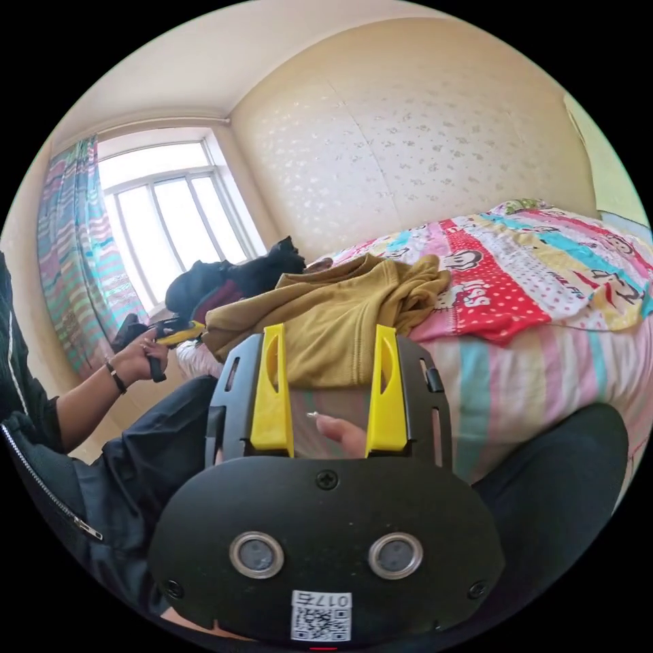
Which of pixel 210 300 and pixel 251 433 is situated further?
pixel 210 300

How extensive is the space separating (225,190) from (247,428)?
2848 mm

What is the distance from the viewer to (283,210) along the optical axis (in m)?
2.054

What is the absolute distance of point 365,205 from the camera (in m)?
1.624

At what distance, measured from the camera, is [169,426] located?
290 mm

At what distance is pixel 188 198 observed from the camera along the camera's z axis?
149.3cm

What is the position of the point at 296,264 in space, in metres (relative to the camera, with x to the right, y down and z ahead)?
(-0.131, -0.292, 0.771)

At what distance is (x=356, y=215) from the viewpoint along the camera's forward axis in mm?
1726

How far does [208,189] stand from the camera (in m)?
1.707

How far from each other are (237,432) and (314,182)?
232.1cm

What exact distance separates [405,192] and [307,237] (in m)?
1.238

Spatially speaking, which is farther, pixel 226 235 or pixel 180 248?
pixel 226 235

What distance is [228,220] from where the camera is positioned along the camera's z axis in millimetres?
1955

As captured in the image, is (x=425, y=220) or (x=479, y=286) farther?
(x=425, y=220)

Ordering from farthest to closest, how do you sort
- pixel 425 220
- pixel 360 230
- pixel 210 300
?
pixel 360 230 > pixel 425 220 > pixel 210 300

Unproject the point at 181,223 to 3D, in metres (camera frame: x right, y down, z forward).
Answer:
(-1.548, -1.164, 1.470)

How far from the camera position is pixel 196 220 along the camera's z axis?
1.613 metres

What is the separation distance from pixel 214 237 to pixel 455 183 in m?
2.473

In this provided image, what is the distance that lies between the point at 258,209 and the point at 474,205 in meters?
2.366

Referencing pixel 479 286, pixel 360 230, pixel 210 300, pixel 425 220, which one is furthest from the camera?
pixel 360 230

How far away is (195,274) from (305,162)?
1.882m

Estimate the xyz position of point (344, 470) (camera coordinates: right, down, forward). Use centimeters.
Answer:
(0.5, 3.9, 4.7)

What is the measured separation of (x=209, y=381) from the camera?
0.470 meters
